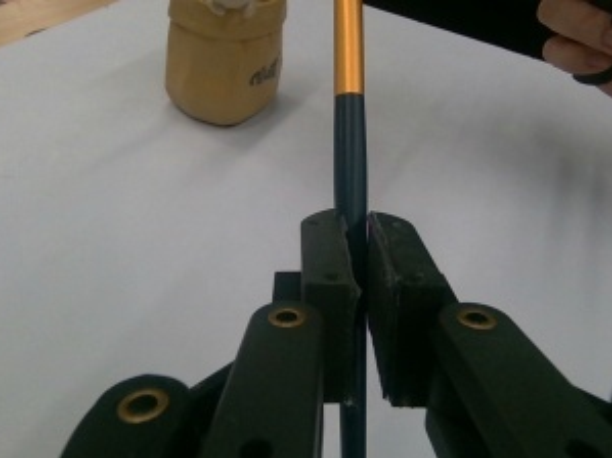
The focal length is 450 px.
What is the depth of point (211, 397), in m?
0.068
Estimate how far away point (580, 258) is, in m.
0.274
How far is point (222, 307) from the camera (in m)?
0.214
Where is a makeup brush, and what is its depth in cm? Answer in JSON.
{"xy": [348, 123], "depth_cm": 9.7}
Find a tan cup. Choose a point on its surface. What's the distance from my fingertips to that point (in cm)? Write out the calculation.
Where the fingertips would meet: at (348, 253), depth ≈ 11.2 cm
Tan cup: at (226, 56), depth ≈ 27.1 cm
Ahead = object depth - fingertip depth = 27.1 - 11.2 = 15.9 cm
Right of the fingertips ≈ -6.1 cm
Down from the fingertips ≈ -11.8 cm
Distance = √(ahead² + right² + down²) = √(15.9² + (-6.1)² + (-11.8)²) = 20.7 cm
